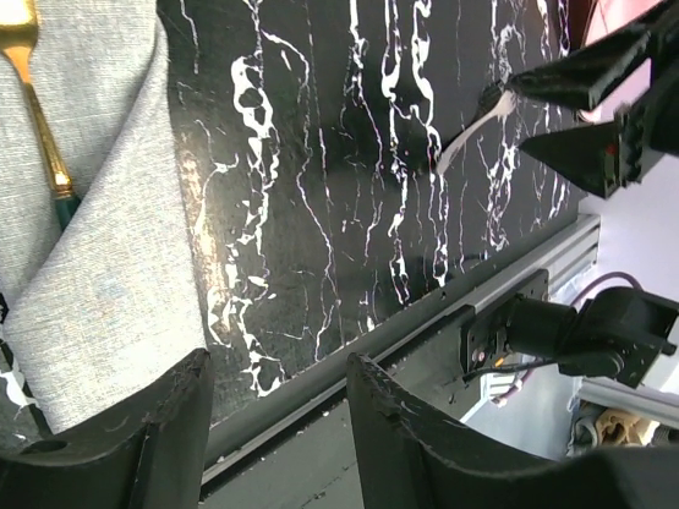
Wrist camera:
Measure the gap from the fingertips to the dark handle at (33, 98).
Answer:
140 mm
